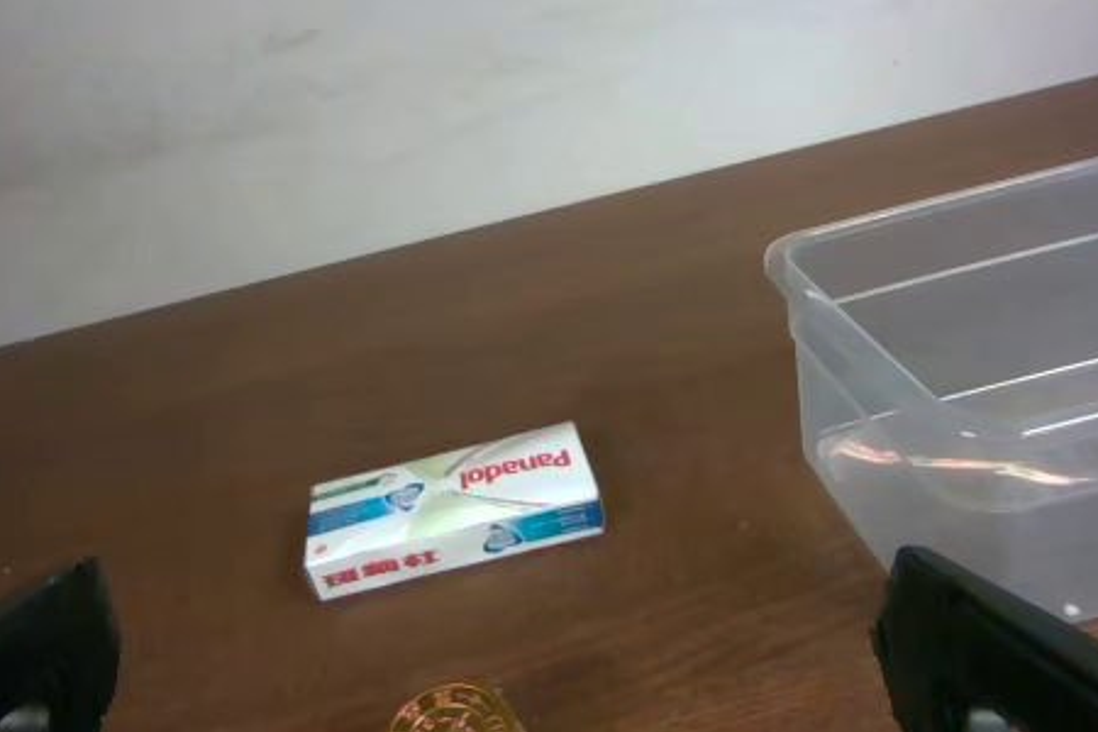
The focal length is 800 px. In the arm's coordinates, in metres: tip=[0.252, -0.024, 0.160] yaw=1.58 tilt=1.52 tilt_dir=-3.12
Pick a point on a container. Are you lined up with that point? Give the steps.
Container: at (1035, 315)
Spot straight below the gripper: below the picture
Offset right in the picture ~ 0.203 m
Offset up in the picture ~ 0.223 m
Picture right, in the arm's axes = (cos(yaw), sin(yaw)) = (cos(1.58), sin(1.58)) = (-0.009, 1.000)
Picture up, in the arm's axes = (-sin(yaw), cos(yaw)) = (-1.000, -0.009)
Move = offset right * picture right + offset up * picture up = 0.203 * (-0.009, 1.000) + 0.223 * (-1.000, -0.009) = (-0.225, 0.201) m
Target = tip + move = (0.252, -0.024) + (-0.225, 0.201) = (0.027, 0.177) m
Distance to move = sqrt((-0.225)**2 + 0.201**2) = 0.302 m
Lined up (within 0.02 m)? 0.302 >= 0.02, so no
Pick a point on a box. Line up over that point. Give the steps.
Box: at (484, 503)
Spot straight below the gripper: below the picture
Offset right in the picture ~ -0.037 m
Offset up in the picture ~ 0.179 m
Picture right, in the arm's axes = (cos(yaw), sin(yaw)) = (cos(1.58), sin(1.58)) = (-0.009, 1.000)
Picture up, in the arm's axes = (-sin(yaw), cos(yaw)) = (-1.000, -0.009)
Move = offset right * picture right + offset up * picture up = -0.037 * (-0.009, 1.000) + 0.179 * (-1.000, -0.009) = (-0.179, -0.039) m
Target = tip + move = (0.252, -0.024) + (-0.179, -0.039) = (0.073, -0.063) m
Distance to move = sqrt((-0.179)**2 + (-0.039)**2) = 0.183 m
Lined up before the move (within 0.02 m)? 0.183 >= 0.02, so no
